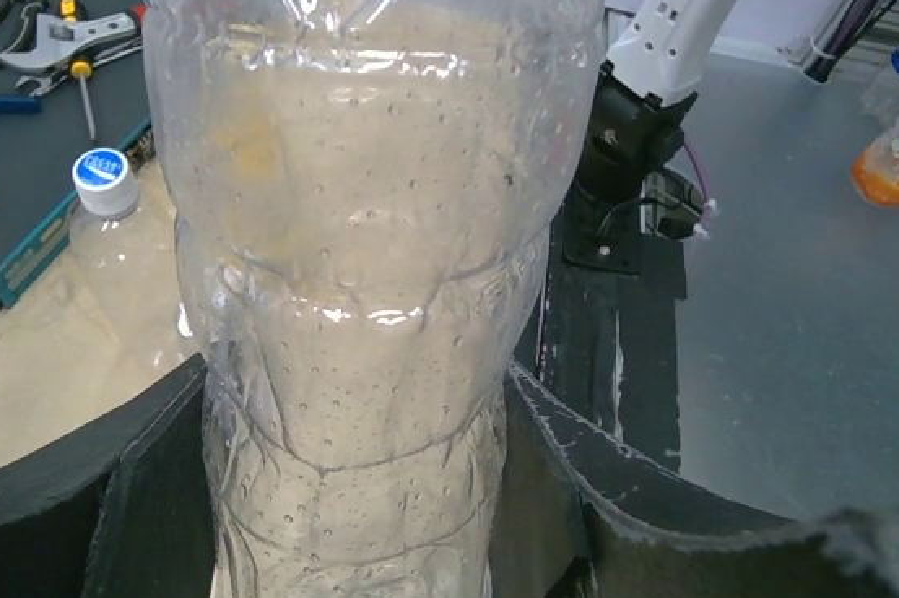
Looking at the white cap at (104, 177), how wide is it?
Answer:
0.030 meters
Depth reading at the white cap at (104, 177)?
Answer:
0.378 meters
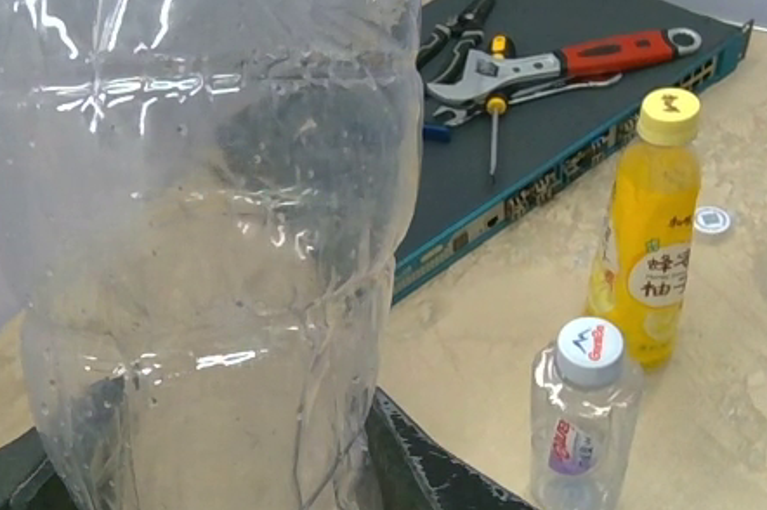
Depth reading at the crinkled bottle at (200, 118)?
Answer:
0.087 meters
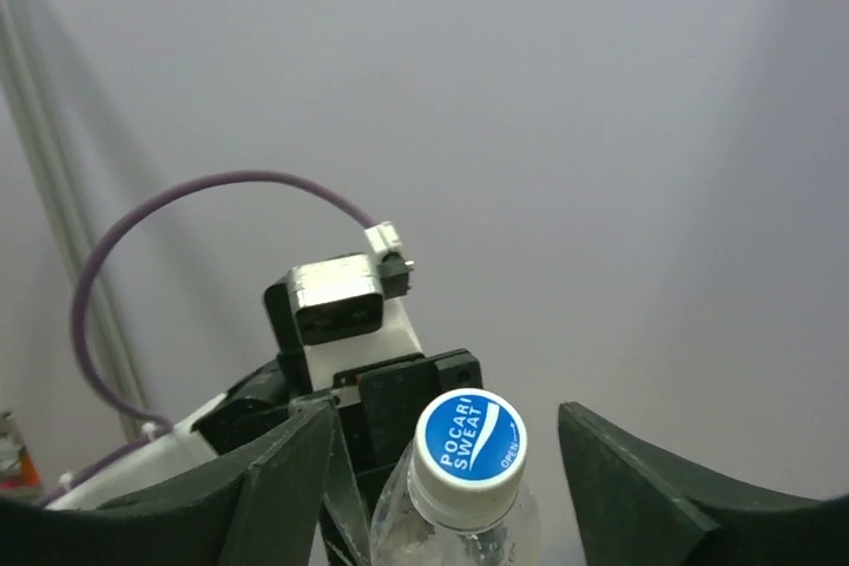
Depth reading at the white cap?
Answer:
0.134 meters
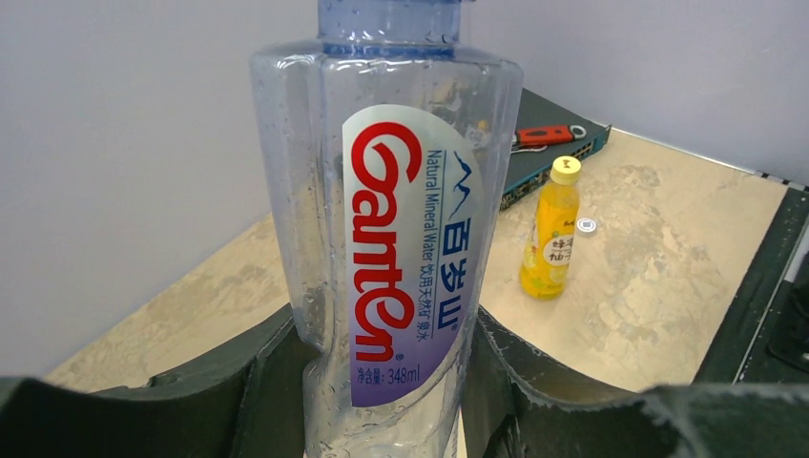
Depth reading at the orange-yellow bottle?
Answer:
0.511 meters
